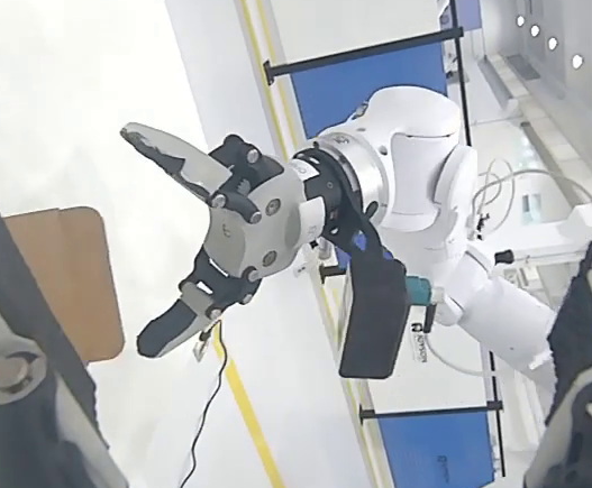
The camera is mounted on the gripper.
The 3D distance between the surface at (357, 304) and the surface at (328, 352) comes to 3.613 meters.
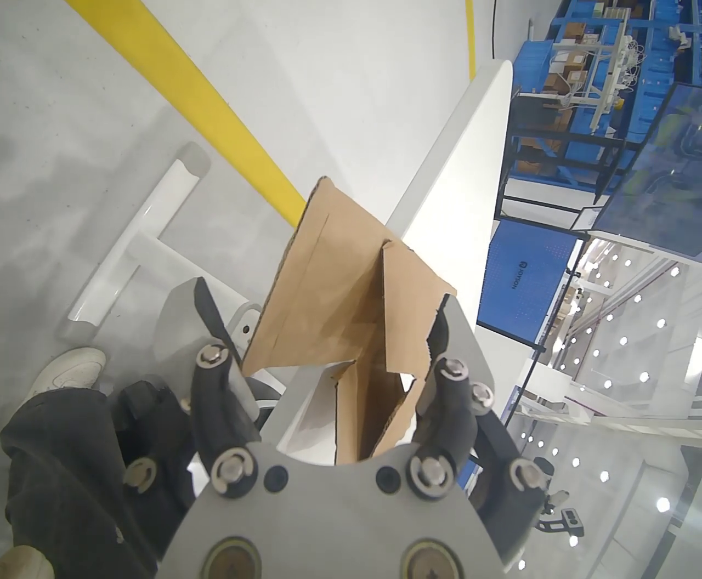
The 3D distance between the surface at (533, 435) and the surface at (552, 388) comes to 2.115 meters.
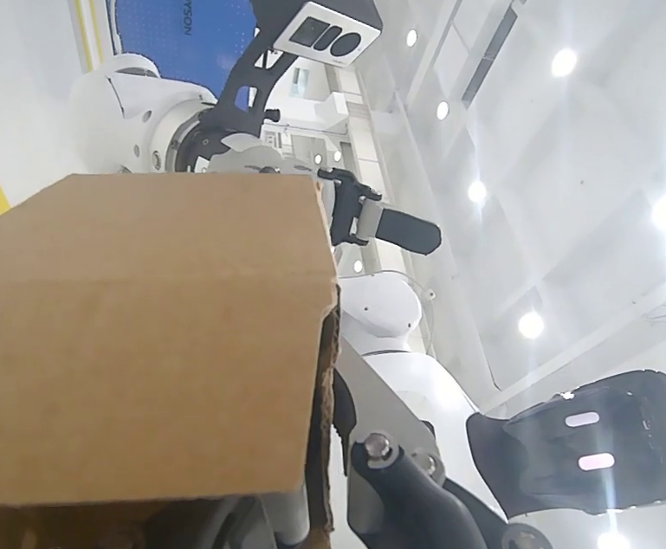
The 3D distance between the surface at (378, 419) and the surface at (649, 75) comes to 4.812 meters.
